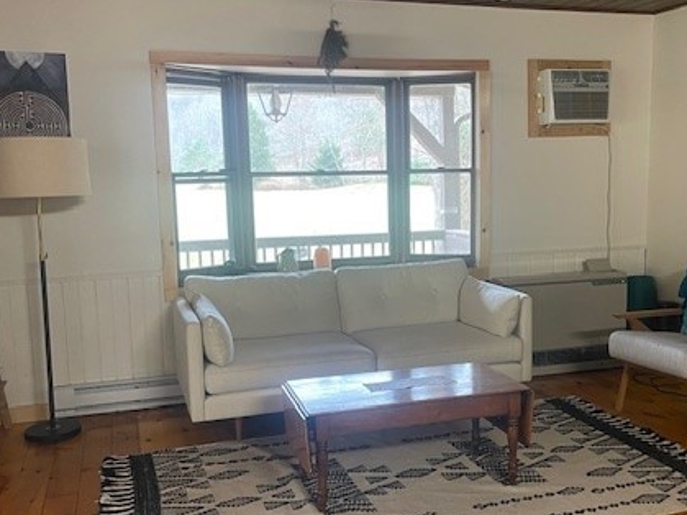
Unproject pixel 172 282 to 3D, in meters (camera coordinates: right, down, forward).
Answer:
(-0.99, 0.15, 4.53)

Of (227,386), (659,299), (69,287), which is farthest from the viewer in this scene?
(659,299)

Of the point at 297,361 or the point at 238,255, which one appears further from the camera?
the point at 238,255

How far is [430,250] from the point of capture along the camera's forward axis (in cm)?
520

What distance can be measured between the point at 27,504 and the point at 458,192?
3161 mm

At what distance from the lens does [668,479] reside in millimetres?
3207

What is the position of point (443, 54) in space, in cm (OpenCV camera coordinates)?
(64, -128, 482)

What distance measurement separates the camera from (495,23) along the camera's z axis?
4.88 m

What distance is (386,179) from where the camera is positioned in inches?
199

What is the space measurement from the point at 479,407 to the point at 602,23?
3151mm

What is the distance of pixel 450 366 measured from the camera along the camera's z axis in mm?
3590

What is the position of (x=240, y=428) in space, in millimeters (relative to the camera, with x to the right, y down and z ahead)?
(-520, 869, 3882)

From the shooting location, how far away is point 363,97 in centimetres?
499

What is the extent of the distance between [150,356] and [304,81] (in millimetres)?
1931

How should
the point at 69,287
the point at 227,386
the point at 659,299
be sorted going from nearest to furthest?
the point at 227,386 → the point at 69,287 → the point at 659,299

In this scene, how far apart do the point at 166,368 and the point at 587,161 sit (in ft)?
10.1

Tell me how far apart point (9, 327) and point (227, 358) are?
1.41 metres

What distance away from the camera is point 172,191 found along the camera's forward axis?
14.8 ft

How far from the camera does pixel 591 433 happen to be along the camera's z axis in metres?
3.78

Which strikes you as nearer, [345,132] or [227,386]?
[227,386]

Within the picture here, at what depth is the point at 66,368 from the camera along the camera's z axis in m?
4.43

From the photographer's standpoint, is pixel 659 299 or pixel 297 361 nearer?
pixel 297 361

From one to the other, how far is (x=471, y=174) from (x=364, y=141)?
2.44ft
